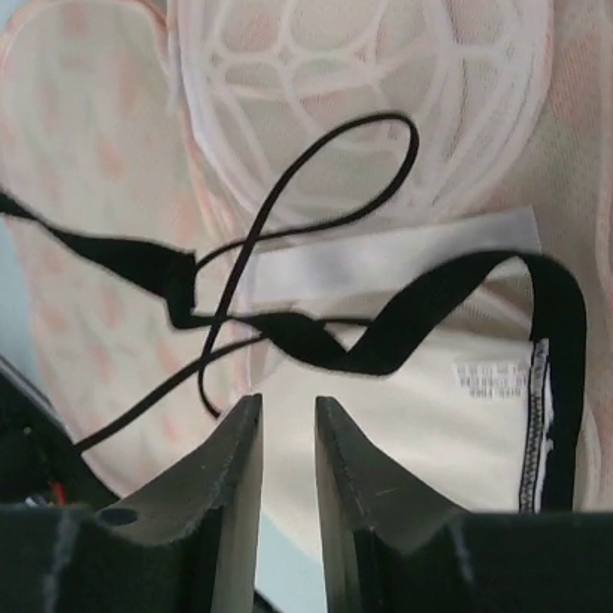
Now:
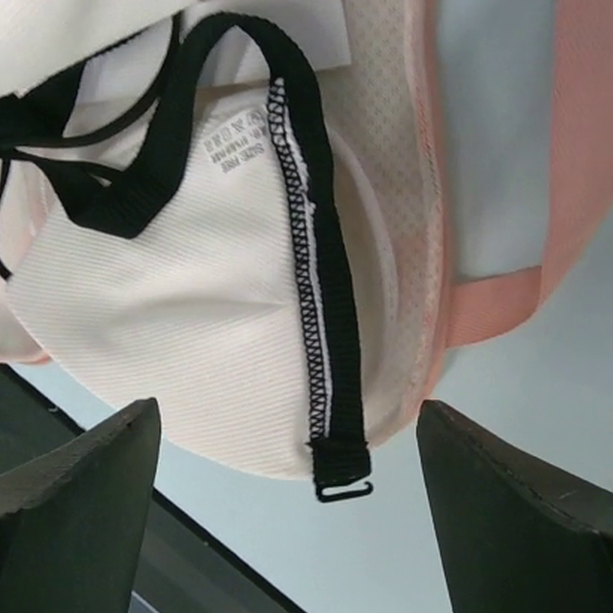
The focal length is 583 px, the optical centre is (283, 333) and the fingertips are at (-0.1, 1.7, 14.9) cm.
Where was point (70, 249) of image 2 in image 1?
[289, 403]
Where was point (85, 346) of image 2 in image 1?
[286, 494]
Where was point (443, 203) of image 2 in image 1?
out of view
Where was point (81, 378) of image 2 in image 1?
[284, 526]
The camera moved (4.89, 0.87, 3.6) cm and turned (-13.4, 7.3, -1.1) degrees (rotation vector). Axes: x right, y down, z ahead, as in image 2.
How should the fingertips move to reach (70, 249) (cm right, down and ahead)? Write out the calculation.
Same point in image 1: (289, 403)
Lens distortion: small
Corrected for the turn = (289, 403) rotated by (13.4, -7.3, 1.1) degrees = (214, 265)
Disparity in x = 214 - 70 = 144 px
Pixels from centre = 214 - 283 = -69 px
Depth = (focal length × move right - pixels from centre × move ahead) / disparity = (583 × 4.89 - (-69) × 3.6) / 144 = (2850.87 - (-248.4)) / 144 = 3099.27 / 144 = 21.5 cm
Right of the camera = (x - centre x) × depth / focal length = (70 - 283) × 21.5 / 583 = -7.9 cm
Down from the camera = (y - centre y) × depth / focal length = (249 - 333) × 21.5 / 583 = -3.1 cm
From the fingertips = (right, down, depth) - fingertips = (-7.9, -3.1, 21.5) - (-0.1, 1.7, 14.9) = (-7.8, -4.8, 6.6) cm
Between the fingers? no
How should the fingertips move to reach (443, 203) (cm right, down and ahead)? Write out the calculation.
Same point in image 1: out of view, so can't triangulate
Depth by eye ≈ 17.9 cm
Right of the camera = (x - centre x) × depth / focal length = (443 - 283) × 17.9 / 583 = 4.9 cm
Down from the camera = (y - centre y) × depth / focal length = (203 - 333) × 17.9 / 583 = -4.0 cm
From the fingertips = (right, down, depth) - fingertips = (4.9, -4.0, 17.9) - (-0.1, 1.7, 14.9) = (5.0, -5.7, 3.0) cm
Between the fingers? no
